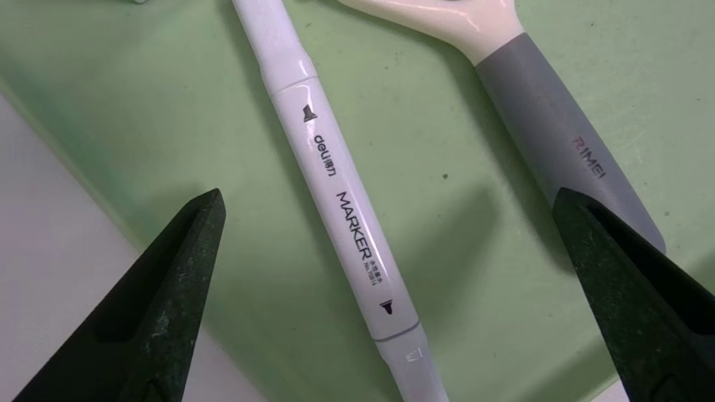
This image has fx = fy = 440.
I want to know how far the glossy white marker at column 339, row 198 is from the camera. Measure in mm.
133 mm.
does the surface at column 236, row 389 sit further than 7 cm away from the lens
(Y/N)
Y.
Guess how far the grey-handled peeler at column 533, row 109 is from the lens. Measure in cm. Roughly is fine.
13 cm.
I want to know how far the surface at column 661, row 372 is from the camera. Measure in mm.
78 mm.
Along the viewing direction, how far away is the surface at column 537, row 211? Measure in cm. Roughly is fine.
15 cm.
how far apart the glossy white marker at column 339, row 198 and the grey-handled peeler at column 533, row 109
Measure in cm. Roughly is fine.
6 cm.
